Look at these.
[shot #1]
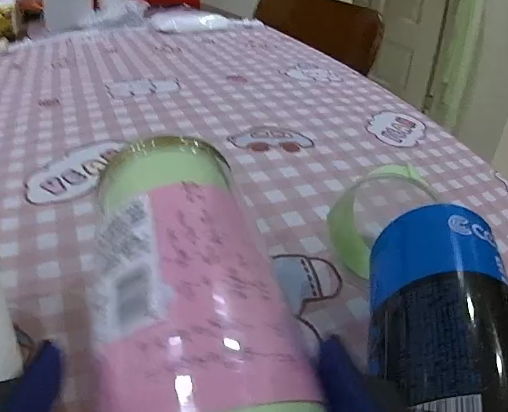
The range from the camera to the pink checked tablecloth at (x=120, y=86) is 0.41 metres.
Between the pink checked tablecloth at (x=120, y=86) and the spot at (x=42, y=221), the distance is 0.24 metres.
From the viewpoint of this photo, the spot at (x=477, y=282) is 0.12 metres away.
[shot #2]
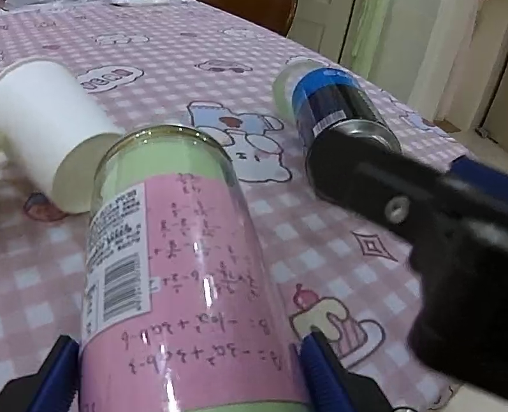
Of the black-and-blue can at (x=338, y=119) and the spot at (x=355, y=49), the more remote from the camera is the spot at (x=355, y=49).
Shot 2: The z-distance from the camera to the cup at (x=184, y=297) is 0.10 metres.
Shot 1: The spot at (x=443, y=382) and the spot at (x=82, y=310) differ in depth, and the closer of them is the spot at (x=443, y=382).
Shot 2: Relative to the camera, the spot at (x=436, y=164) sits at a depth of 0.38 metres.
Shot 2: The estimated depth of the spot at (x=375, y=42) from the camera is 2.12 metres.
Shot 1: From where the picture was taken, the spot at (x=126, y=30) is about 0.65 metres away.
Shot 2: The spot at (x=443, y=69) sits 2.06 metres from the camera.
